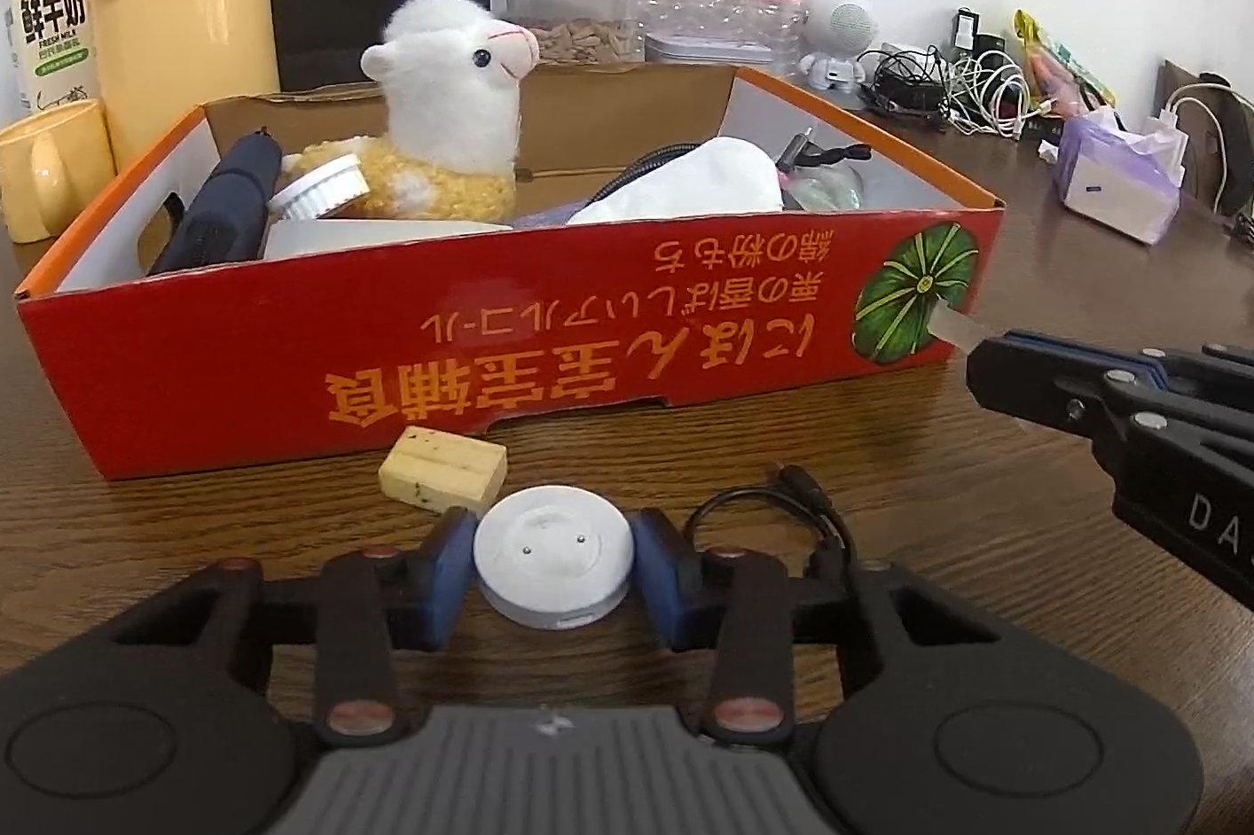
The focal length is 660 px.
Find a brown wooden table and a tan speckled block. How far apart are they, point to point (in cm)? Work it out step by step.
Brown wooden table: pixel (1007, 568), depth ≈ 15.7 cm
Tan speckled block: pixel (443, 466), depth ≈ 17.8 cm
Difference in the image plane ≈ 16.7 cm
Depth difference = 17.8 − 15.7 = 2.1 cm
Distance = √(difference in the image plane² + depth difference²) = √(16.7² + 2.1²) = 16.8 cm
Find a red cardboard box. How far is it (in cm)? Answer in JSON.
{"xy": [492, 355], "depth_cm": 18.3}
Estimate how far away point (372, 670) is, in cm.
6.8
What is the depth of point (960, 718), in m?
0.052
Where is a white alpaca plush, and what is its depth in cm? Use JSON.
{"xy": [452, 112], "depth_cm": 23.8}
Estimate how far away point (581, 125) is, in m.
0.376
